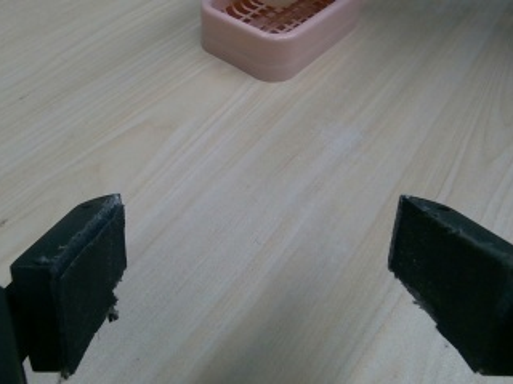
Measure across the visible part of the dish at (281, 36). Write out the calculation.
True size ≈ 10.8 cm
Edge pixels: (202, 40), (339, 40)
Size in the image = 339 - 202 = 137 px
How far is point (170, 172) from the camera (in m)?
0.21
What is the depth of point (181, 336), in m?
0.15
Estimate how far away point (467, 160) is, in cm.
21.1
